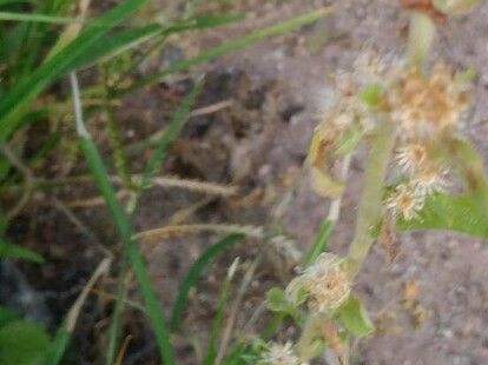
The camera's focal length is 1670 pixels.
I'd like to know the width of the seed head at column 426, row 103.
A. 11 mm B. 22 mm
A

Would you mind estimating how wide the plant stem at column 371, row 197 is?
4 mm.

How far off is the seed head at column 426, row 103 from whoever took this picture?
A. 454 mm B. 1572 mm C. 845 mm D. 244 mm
D

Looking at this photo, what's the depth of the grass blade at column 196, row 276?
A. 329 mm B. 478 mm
A

